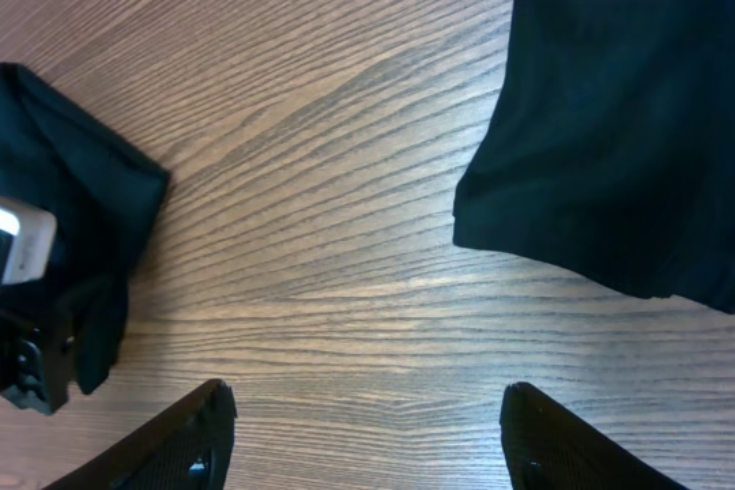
How far do the fingertips need to slide left or right to match up with the black cloth at <41, 155> in centimeters? No need to be exact. Format: JSON Positive means right. -> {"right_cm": -26}
If we only count the gripper's forward direction, how far is the black cloth at <41, 155> from the fingertips in centimeters? No need to be exact. Format: JSON -> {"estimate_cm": 27}
